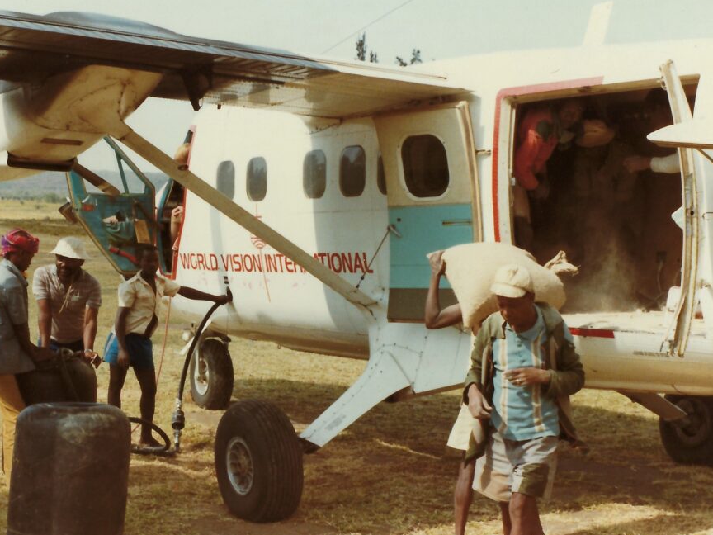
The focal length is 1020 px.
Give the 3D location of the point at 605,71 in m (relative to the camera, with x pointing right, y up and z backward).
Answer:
(1.63, 1.29, -6.71)

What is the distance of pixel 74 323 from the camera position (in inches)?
331

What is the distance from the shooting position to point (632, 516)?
7.24 meters

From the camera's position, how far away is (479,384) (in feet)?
18.4

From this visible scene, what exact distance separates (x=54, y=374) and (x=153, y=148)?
1798 mm

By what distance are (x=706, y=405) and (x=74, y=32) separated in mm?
6234

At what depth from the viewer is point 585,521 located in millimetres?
7106

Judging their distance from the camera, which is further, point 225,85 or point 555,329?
point 225,85

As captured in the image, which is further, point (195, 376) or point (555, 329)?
point (195, 376)

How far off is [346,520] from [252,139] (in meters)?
4.28

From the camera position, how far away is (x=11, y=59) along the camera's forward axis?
6.46 m

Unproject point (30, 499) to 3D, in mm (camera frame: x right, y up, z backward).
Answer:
(-1857, -1320, -5750)

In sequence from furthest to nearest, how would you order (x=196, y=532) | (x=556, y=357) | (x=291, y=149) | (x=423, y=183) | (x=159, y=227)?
(x=159, y=227)
(x=291, y=149)
(x=423, y=183)
(x=196, y=532)
(x=556, y=357)

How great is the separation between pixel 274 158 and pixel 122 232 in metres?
2.85

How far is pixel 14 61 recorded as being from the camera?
6.52 m

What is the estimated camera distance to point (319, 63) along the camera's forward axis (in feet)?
23.6

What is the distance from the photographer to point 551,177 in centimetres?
835

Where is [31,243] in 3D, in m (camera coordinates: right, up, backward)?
(-2.32, 0.17, -7.23)

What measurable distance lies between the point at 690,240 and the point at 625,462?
362 centimetres

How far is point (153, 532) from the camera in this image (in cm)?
648

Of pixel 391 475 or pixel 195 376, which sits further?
pixel 195 376

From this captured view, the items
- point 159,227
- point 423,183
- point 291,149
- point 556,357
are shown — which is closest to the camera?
point 556,357

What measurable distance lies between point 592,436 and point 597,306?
275 cm
